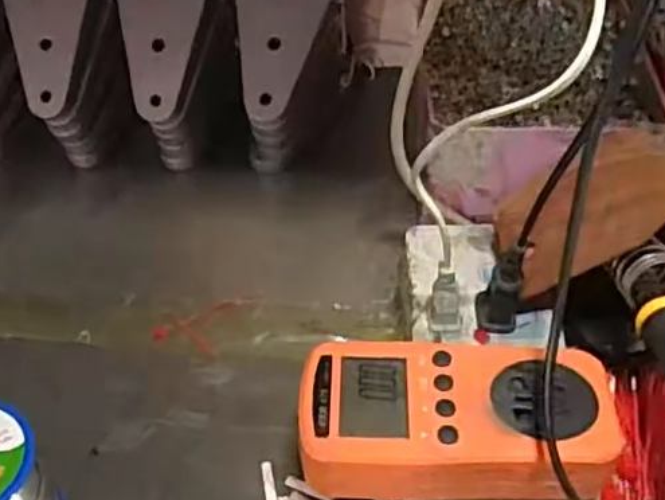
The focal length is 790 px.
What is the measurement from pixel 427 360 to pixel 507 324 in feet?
0.250

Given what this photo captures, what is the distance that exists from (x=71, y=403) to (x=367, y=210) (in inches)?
9.38

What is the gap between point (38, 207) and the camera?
564 millimetres

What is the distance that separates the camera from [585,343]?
1.422 feet

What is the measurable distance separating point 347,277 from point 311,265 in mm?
27

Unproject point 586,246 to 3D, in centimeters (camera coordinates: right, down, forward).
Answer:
(12.4, 0.0, 41.0)

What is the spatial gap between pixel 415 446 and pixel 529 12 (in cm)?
39.8

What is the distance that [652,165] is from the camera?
0.424 m

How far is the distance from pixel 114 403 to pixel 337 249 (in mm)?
181

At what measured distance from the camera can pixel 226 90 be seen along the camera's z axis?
57.4 cm

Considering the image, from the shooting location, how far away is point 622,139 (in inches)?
17.66

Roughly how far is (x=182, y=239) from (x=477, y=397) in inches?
10.38

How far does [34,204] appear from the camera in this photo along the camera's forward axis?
567 mm

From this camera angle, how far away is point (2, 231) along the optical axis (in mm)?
543

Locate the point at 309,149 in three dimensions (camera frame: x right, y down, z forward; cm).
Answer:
(-1.8, -7.1, 58.3)

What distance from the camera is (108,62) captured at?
581 millimetres

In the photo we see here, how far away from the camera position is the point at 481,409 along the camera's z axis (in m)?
0.332

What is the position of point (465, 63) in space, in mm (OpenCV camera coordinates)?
(91, -129, 587)
